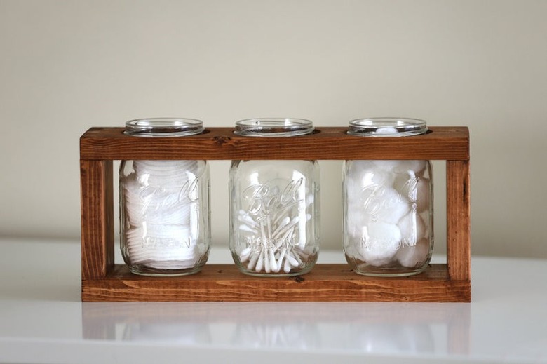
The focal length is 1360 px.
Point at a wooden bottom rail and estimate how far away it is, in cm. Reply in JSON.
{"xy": [278, 287], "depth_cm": 114.6}
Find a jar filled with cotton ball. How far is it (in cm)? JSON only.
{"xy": [387, 205], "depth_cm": 112.9}
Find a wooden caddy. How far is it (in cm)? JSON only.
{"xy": [282, 287], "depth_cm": 114.6}
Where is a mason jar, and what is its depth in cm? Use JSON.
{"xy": [164, 205], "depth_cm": 113.8}
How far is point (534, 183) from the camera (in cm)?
136.5
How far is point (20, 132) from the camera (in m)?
1.457
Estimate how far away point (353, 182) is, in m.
1.142
